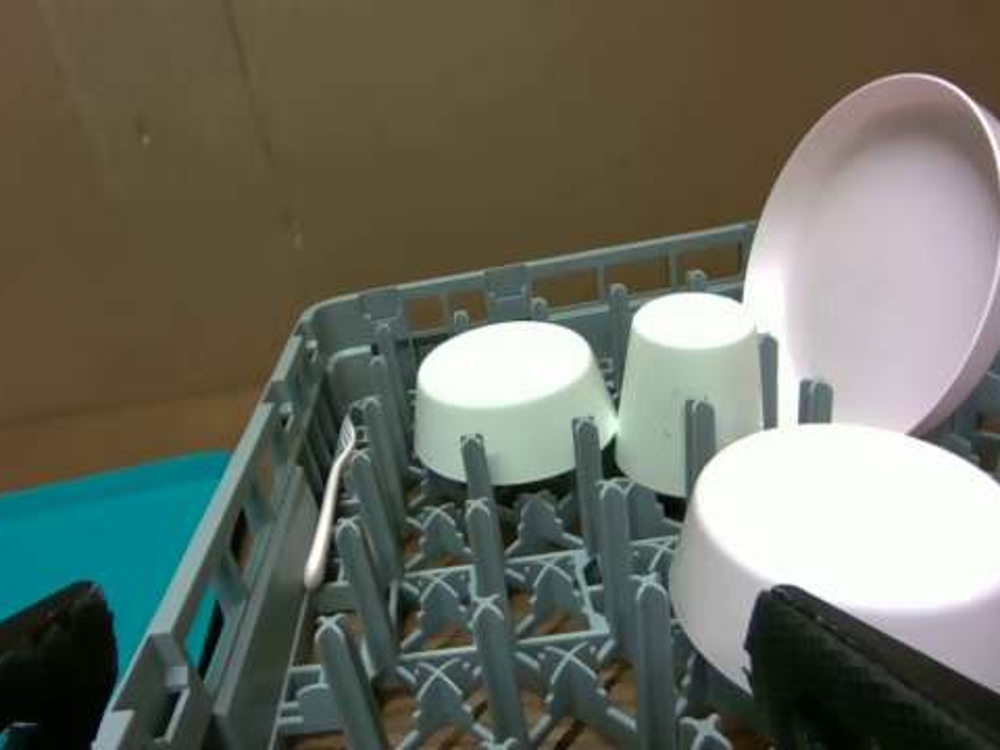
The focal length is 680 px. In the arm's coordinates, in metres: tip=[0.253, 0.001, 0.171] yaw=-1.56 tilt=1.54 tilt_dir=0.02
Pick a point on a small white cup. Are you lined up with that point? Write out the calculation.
Small white cup: pixel (694, 363)
Where the gripper would land if lowered vertically: below the image
Error right in the image: about 0.106 m
Error up in the image: about 0.210 m
Image right, in the arm's axes = (cos(yaw), sin(yaw)) = (cos(-1.56), sin(-1.56)) = (0.011, -1.000)
Image up, in the arm's axes = (-sin(yaw), cos(yaw)) = (1.000, 0.011)
Move = error right * image right + error up * image up = 0.106 * (0.011, -1.000) + 0.210 * (1.000, 0.011) = (0.211, -0.104) m
Target = tip + move = (0.253, 0.001) + (0.211, -0.104) = (0.464, -0.103) m
Distance to move = sqrt(0.211^2 + (-0.104)^2) = 0.235 m
Lined up (within 0.02 m)? 0.235 >= 0.02, so no
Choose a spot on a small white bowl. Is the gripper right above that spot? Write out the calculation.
Small white bowl: pixel (509, 378)
Where the gripper would land if lowered vertically: below the image
Error right in the image: about 0.023 m
Error up in the image: about 0.247 m
Image right, in the arm's axes = (cos(yaw), sin(yaw)) = (cos(-1.56), sin(-1.56)) = (0.011, -1.000)
Image up, in the arm's axes = (-sin(yaw), cos(yaw)) = (1.000, 0.011)
Move = error right * image right + error up * image up = 0.023 * (0.011, -1.000) + 0.247 * (1.000, 0.011) = (0.247, -0.020) m
Target = tip + move = (0.253, 0.001) + (0.247, -0.020) = (0.500, -0.019) m
Distance to move = sqrt(0.247^2 + (-0.020)^2) = 0.248 m
Lined up (within 0.02 m)? 0.248 >= 0.02, so no
